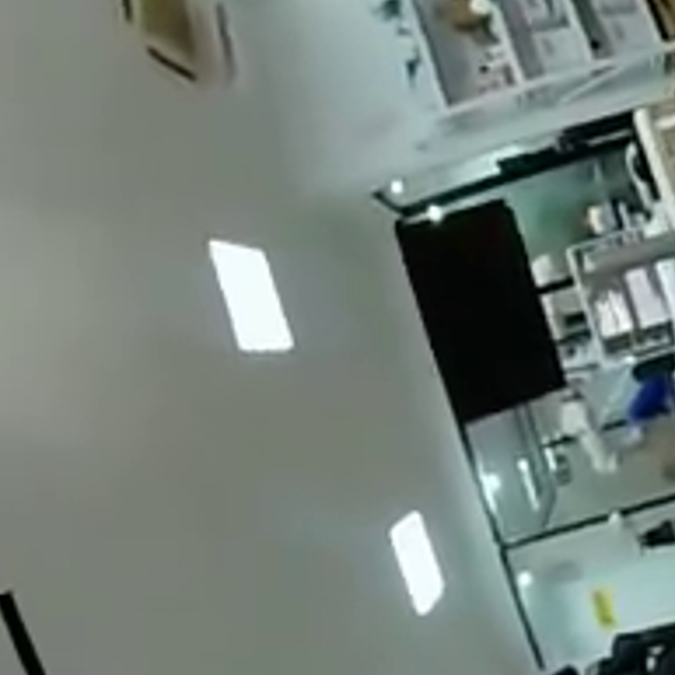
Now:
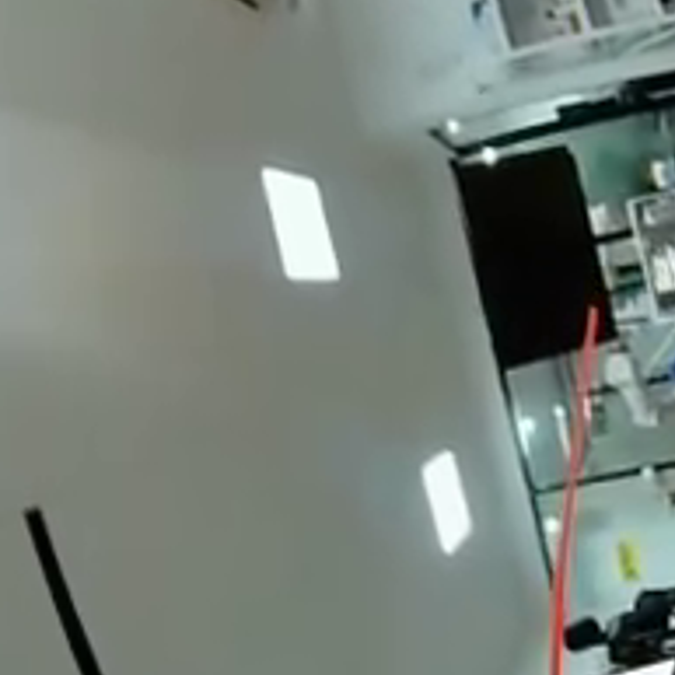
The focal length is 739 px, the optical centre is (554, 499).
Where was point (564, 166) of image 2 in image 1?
[504, 219]
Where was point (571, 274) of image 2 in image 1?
[520, 327]
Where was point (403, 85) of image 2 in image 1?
[343, 148]
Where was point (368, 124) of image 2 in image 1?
[311, 189]
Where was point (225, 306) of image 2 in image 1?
[181, 381]
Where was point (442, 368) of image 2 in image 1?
[402, 430]
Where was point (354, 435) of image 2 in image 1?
[318, 503]
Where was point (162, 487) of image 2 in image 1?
[130, 566]
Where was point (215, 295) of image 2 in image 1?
[170, 371]
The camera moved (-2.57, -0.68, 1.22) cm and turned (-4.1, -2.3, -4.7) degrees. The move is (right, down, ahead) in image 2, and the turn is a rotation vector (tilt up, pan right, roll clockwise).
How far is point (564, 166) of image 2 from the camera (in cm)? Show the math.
Same point in image 1: (504, 219)
Lens distortion: too large to triangulate
Estimated depth: about 196.9 cm
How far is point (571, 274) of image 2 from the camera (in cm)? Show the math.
Same point in image 1: (520, 327)
Lens distortion: too large to triangulate
Estimated depth: about 205.9 cm
